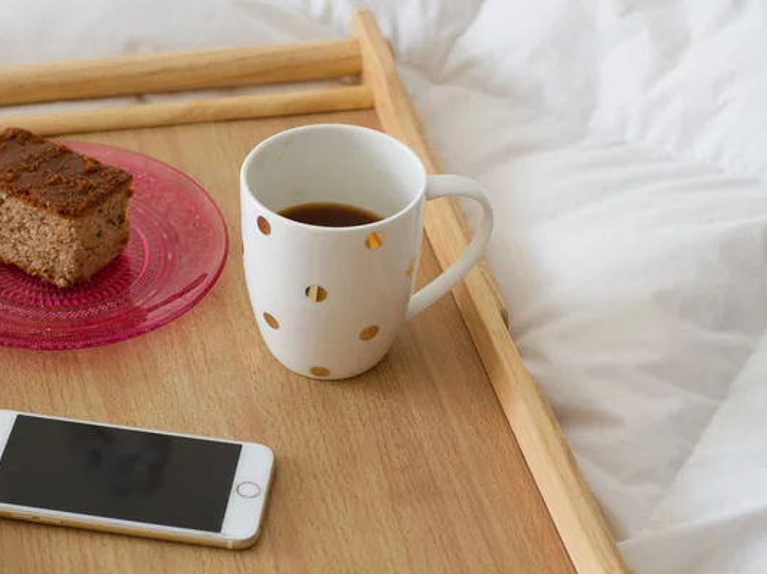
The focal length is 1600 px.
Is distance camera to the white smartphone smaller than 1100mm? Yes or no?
Yes
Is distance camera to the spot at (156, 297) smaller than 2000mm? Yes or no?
Yes
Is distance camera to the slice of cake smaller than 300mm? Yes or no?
No
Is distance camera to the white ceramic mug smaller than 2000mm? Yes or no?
Yes
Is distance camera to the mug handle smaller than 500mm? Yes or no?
No
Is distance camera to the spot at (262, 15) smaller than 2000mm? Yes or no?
Yes
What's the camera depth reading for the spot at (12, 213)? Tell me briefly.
Along the camera's viewing axis, the spot at (12, 213) is 773mm out.
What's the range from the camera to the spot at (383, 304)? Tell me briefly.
The range from the camera to the spot at (383, 304) is 721mm.
